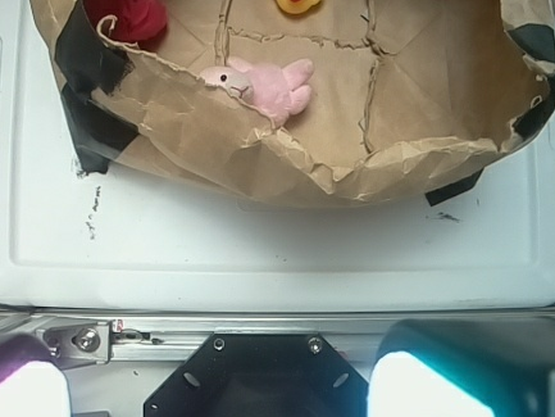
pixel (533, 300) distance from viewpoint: 30 cm
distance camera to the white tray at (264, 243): 28 cm
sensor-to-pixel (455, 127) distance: 30 cm
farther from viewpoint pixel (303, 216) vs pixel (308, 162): Pixel (303, 216)
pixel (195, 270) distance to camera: 28 cm
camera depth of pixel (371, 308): 29 cm
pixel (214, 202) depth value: 28 cm
